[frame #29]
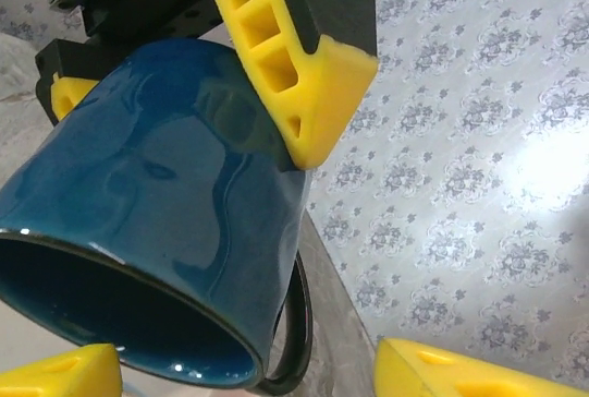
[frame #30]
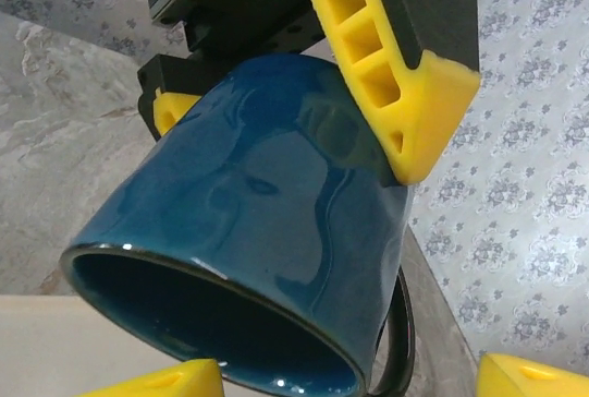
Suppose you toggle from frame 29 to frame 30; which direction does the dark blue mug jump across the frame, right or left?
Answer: right
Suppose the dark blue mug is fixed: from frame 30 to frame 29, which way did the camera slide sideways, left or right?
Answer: right
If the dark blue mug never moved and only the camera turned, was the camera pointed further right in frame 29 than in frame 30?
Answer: yes
